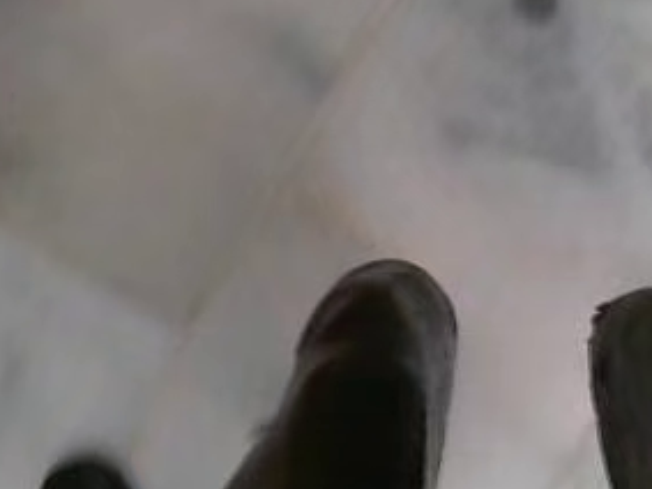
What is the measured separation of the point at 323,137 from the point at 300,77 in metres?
0.043

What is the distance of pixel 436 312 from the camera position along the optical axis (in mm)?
98

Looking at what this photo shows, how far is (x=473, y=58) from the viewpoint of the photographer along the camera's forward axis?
2.014 feet

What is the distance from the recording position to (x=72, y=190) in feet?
2.177

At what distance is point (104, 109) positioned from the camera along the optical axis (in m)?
0.659

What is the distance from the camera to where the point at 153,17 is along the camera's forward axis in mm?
653

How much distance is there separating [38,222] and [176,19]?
16.8 cm

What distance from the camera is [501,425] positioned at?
2.002 ft

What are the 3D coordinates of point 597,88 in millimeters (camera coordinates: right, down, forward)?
(180, -103, 598)

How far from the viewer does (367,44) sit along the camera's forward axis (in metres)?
0.627

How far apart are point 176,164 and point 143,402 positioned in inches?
6.43

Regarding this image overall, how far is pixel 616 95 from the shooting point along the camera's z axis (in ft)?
1.955

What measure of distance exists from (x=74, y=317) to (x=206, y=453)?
130mm

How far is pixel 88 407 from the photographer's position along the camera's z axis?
26.05 inches

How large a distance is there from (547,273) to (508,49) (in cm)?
15.1

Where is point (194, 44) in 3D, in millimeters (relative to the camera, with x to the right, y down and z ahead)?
(-86, -134, 648)

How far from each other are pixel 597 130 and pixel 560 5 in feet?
0.283

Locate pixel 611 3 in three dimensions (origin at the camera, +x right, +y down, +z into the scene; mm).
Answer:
(189, -160, 596)
